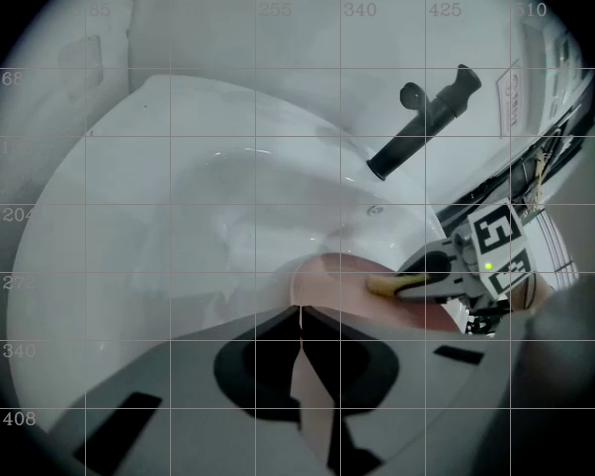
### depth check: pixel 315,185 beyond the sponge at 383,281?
No

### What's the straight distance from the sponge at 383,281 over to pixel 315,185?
182 mm

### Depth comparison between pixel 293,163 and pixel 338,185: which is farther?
Pixel 338,185

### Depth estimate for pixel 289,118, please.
156 mm

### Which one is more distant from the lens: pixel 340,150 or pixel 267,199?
Pixel 340,150

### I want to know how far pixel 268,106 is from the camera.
144 mm

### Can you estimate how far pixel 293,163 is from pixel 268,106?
90 mm

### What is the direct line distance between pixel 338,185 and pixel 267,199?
89 mm

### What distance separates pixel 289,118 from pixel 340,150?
82 mm

